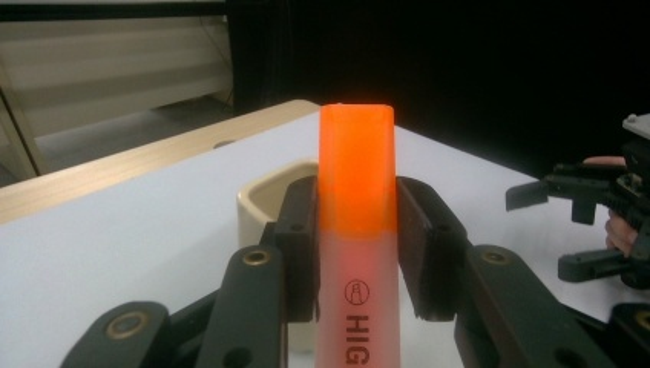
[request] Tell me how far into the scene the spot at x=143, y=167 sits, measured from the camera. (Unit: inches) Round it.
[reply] Approximately 17 inches.
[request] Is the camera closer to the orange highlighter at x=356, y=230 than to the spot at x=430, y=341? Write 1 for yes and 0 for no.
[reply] 1
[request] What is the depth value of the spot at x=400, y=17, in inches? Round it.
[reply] Approximately 33 inches.
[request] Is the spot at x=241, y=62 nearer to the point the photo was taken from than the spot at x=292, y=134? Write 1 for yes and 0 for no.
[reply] 0
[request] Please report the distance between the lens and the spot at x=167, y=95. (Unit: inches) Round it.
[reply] Approximately 62 inches.
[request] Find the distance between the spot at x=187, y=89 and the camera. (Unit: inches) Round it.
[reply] Approximately 65 inches.
